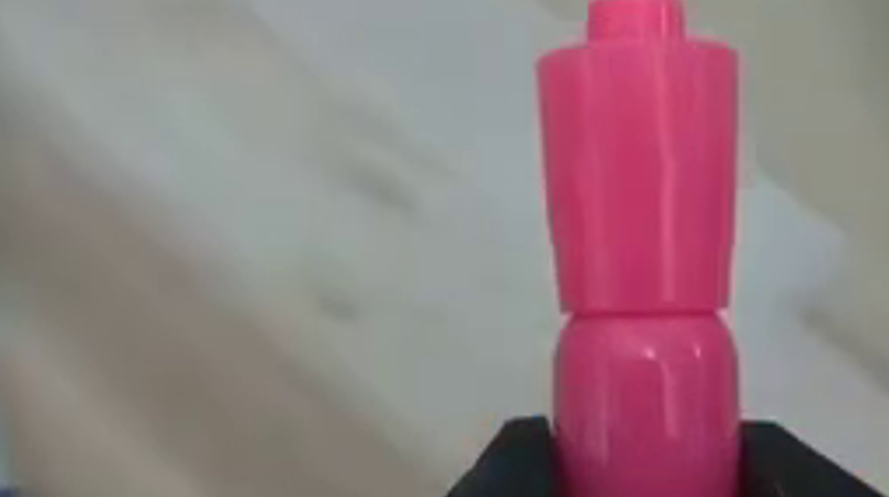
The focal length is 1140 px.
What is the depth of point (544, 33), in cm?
25.7
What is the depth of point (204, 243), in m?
0.252
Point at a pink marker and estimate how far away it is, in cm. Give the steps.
Location: (638, 89)
Edges: (558, 442), (736, 440)
Size in pixels = √((736 − 558)² + (442 − 440)²) = 178 px
Actual size ≈ 1.5 cm
Depth = focal length × actual size ÷ size in pixels = 1140 × 1.5 ÷ 178 = 9.6 cm
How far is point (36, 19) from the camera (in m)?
0.266
